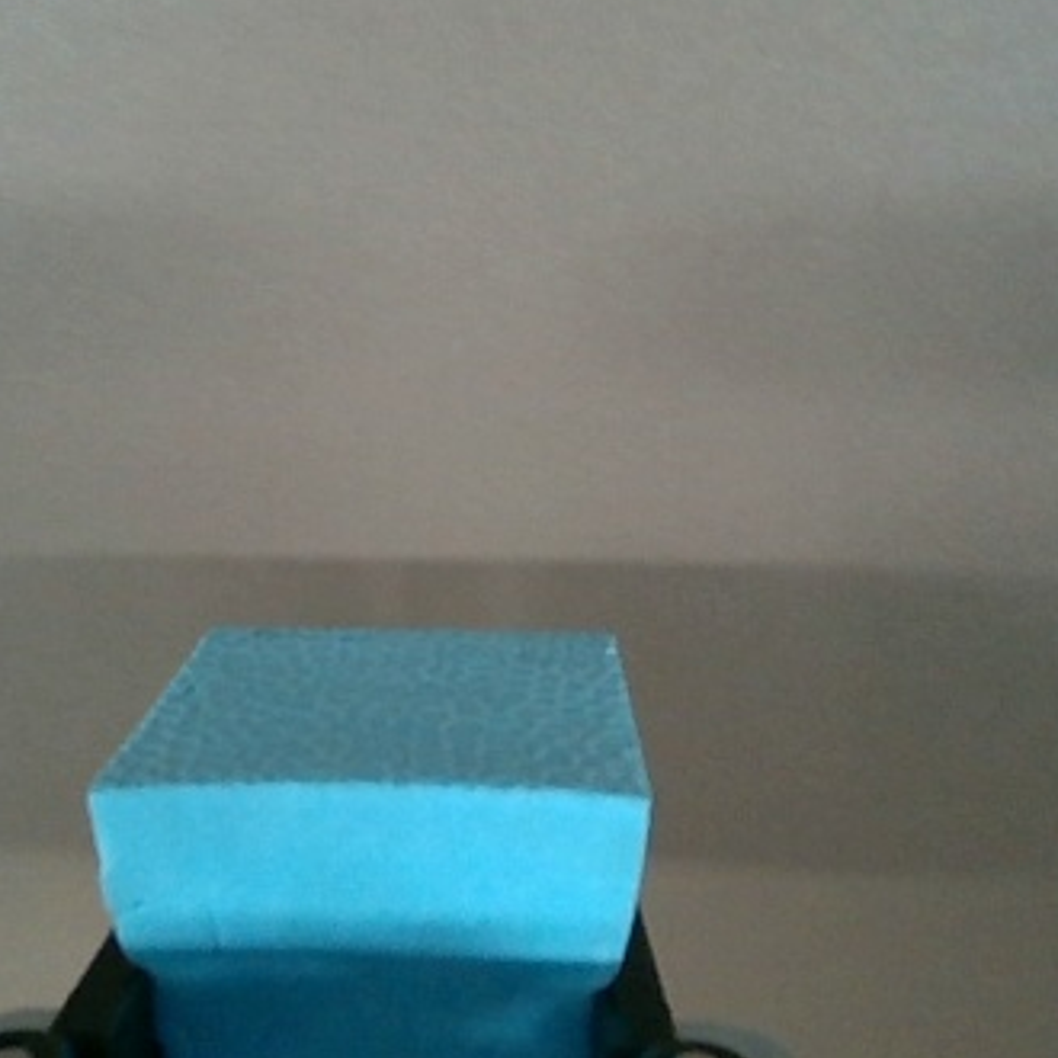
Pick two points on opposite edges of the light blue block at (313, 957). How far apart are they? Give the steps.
Real size ~ 5.3 cm
Edge pixels: (136, 957), (620, 957)
Size in pixels = 620 - 136 = 484 px
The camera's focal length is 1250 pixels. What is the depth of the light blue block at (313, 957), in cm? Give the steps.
Distance from the camera = focal length * real size / size in pixels = 1250 * 5.3 / 484 = 13.7 cm
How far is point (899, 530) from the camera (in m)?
0.231
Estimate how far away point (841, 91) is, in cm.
20.8
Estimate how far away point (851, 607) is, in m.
0.236
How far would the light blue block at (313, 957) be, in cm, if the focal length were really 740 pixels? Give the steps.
Distance from the camera = focal length * real size / size in pixels = 740 * 5.3 / 484 = 8.1 cm
